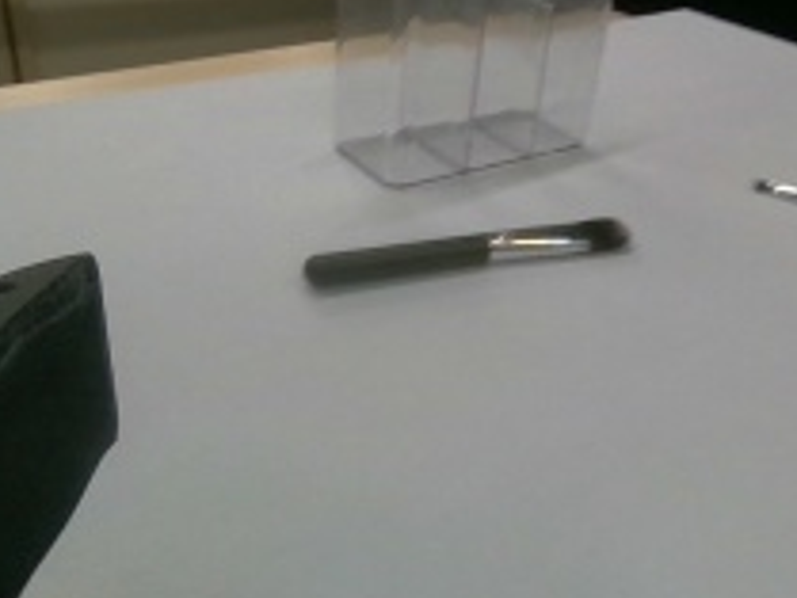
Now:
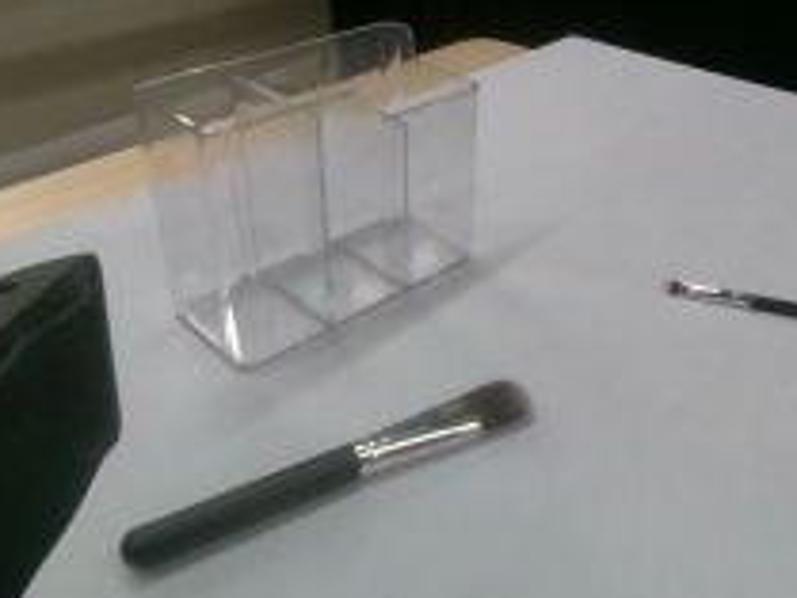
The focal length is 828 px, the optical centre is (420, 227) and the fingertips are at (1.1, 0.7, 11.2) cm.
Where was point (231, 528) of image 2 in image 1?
[385, 273]
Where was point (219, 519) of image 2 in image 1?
[378, 264]
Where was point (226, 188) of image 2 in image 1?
[393, 51]
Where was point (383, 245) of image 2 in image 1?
[510, 127]
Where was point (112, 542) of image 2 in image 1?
[298, 262]
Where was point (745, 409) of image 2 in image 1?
out of view
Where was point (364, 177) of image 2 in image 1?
[507, 62]
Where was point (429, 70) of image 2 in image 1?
out of view
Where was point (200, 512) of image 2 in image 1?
[364, 255]
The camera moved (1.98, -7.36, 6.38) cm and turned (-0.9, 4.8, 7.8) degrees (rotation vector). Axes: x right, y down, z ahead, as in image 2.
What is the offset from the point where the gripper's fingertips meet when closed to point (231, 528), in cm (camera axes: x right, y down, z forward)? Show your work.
Match in image 1: (385, 273)
Lens distortion: small
Corrected for the turn = (385, 273) rotated by (0.9, -4.8, -7.8) degrees = (321, 269)
Disparity in y = 269 − 528 = -259 px
Pixels from centre = 269 − 227 = 42 px
Depth = (focal length × move down − pixels from centre × move ahead) / disparity = (828 × (-7.36) − 42 × 6.38) / (-259) = (-6094.08 − 267.96) / (-259) = -6362.04 / (-259) = 24.6 cm
Right of the camera = (x − centre x) × depth / focal length = (231 − 420) × 24.6 / 828 = -5.6 cm
Down from the camera = (y − centre y) × depth / focal length = (528 − 227) × 24.6 / 828 = 8.9 cm
Offset = (right, down, depth) − fingertips = (-5.6, 8.9, 24.6) − (1.1, 0.7, 11.2) = (-6.7, 8.2, 13.4) cm
Between the fingers? no
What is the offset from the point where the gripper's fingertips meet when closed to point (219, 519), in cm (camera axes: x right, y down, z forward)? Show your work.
Match in image 1: (378, 264)
Lens distortion: small
Corrected for the turn = (378, 264) rotated by (0.9, -4.8, -7.8) degrees = (313, 261)
Disparity in y = 261 − 519 = -258 px
Pixels from centre = 261 − 227 = 34 px
Depth = (focal length × move down − pixels from centre × move ahead) / disparity = (828 × (-7.36) − 34 × 6.38) / (-258) = (-6094.08 − 216.92) / (-258) = -6311 / (-258) = 24.5 cm
Right of the camera = (x − centre x) × depth / focal length = (219 − 420) × 24.5 / 828 = -5.9 cm
Down from the camera = (y − centre y) × depth / focal length = (519 − 227) × 24.5 / 828 = 8.6 cm
Offset = (right, down, depth) − fingertips = (-5.9, 8.6, 24.5) − (1.1, 0.7, 11.2) = (-7.0, 7.9, 13.3) cm
Between the fingers? no
